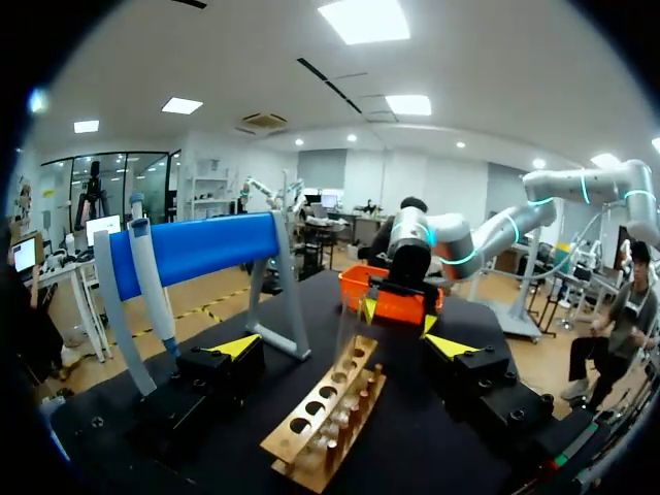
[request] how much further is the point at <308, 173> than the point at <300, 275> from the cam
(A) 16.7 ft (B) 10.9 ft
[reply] (B)
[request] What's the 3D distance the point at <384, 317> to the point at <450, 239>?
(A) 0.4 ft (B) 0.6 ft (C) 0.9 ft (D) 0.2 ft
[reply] (C)
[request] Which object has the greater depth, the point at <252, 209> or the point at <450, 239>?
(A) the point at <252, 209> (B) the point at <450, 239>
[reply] (A)
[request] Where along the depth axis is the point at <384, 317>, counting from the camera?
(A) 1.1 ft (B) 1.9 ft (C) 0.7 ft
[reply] (B)
